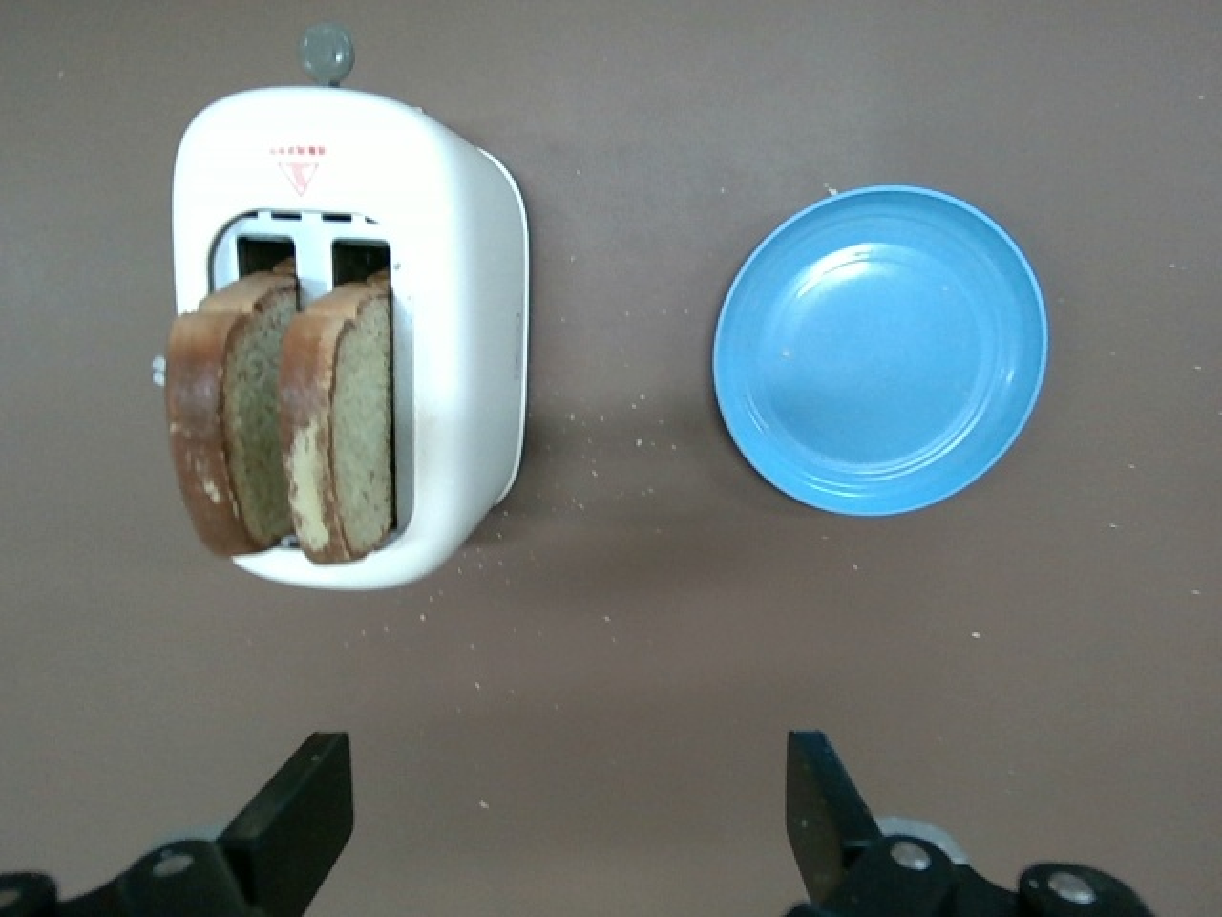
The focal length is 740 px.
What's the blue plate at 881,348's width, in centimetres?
About 19.7 centimetres
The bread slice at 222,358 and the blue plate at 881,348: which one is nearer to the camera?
The bread slice
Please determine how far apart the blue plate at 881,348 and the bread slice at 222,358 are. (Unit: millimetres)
About 368 millimetres
